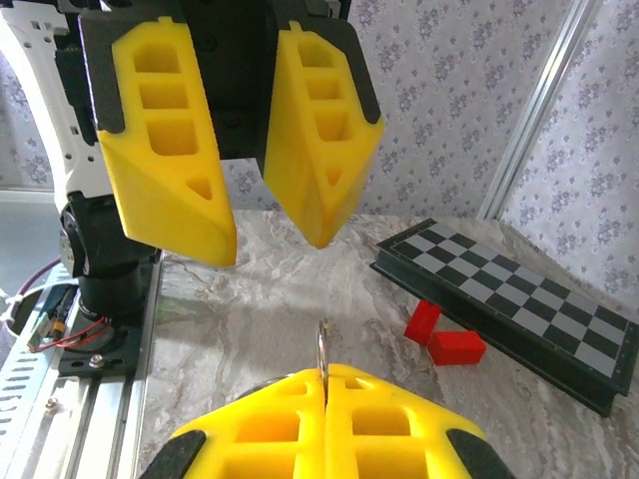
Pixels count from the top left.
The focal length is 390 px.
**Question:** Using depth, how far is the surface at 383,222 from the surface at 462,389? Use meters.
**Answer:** 0.395 meters

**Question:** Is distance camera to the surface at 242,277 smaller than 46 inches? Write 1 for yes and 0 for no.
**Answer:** 1

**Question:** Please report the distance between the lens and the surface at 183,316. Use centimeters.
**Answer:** 46.8 centimeters

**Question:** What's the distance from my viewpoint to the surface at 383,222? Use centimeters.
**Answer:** 78.0 centimeters

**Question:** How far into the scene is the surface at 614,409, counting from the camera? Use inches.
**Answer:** 18.1 inches

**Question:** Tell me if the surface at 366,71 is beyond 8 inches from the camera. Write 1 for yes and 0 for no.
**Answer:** 0

